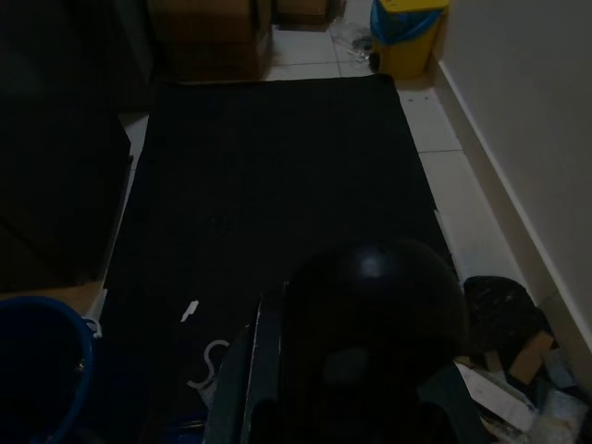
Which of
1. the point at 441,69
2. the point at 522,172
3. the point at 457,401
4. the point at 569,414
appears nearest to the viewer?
the point at 457,401

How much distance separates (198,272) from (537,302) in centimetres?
81.0

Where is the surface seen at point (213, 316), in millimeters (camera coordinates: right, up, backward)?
(-195, -227, -866)

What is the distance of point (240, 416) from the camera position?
64mm

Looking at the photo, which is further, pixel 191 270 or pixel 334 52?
pixel 334 52

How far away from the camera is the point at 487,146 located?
1.022 metres

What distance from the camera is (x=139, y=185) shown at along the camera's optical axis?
3.606 ft

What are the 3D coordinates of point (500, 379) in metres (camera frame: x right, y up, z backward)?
(0.425, -0.335, -0.777)

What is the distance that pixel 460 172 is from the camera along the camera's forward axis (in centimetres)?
109.1

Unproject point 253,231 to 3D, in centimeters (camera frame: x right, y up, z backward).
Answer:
(-11.5, -3.4, -99.2)

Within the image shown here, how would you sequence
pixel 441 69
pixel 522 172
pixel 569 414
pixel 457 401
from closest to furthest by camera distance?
pixel 457 401
pixel 569 414
pixel 522 172
pixel 441 69

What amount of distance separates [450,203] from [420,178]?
0.361 ft

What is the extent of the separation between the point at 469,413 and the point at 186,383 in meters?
0.829

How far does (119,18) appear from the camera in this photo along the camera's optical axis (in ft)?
3.448

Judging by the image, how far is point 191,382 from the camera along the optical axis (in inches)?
30.93

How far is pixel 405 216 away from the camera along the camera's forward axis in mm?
1004

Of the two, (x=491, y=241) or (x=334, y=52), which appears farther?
(x=334, y=52)

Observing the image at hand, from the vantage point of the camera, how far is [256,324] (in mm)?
79

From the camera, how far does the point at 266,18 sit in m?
1.350

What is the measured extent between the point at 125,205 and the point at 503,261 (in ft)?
3.342

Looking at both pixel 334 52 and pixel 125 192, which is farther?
pixel 334 52

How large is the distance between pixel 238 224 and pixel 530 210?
0.723 metres

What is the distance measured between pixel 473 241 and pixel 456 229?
1.97 inches
